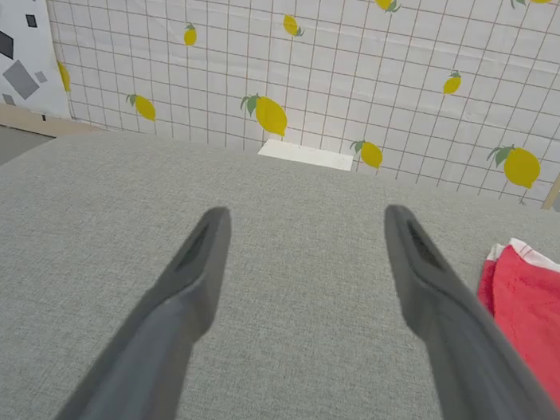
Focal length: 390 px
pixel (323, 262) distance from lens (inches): 11.1
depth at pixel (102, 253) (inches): 10.8
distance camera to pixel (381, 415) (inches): 7.7
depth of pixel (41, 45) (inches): 35.5
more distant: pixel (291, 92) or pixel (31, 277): pixel (291, 92)
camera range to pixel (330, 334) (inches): 9.1
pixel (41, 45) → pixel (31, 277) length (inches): 34.3
